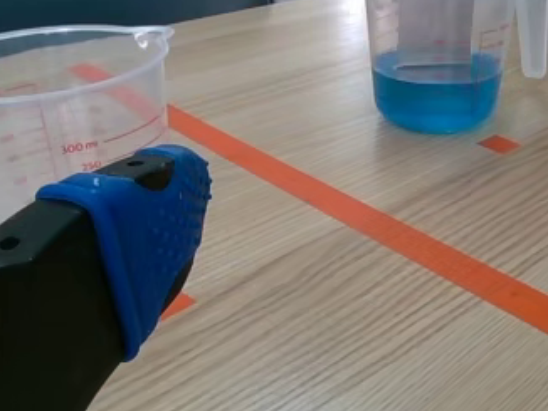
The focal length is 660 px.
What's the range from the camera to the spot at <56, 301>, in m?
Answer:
0.086 meters
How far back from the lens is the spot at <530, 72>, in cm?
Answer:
44.4 centimeters
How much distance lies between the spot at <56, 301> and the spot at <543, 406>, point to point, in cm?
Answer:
16.6 centimeters
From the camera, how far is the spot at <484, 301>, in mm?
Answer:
247 millimeters
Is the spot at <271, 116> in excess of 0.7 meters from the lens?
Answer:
no
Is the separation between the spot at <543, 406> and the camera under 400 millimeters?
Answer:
yes
